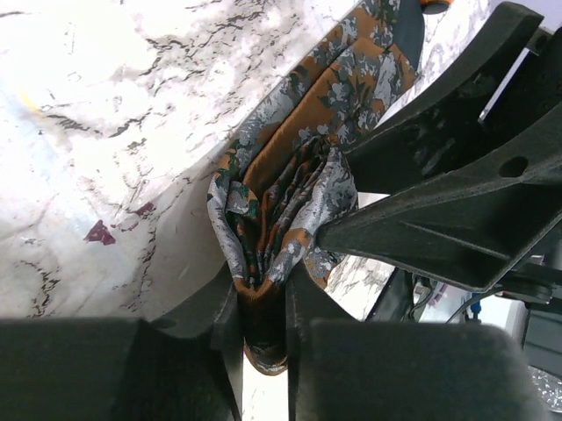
- Distance, the folds located at (x=290, y=202) to the spot at (x=215, y=146)? No need to be exact.
- 4 cm
- The folds located at (x=290, y=202) is how far from the camera? No need to be exact.
- 15 cm
- What's the camera's distance to the spot at (x=173, y=225)? No need to be exact.
- 13 cm
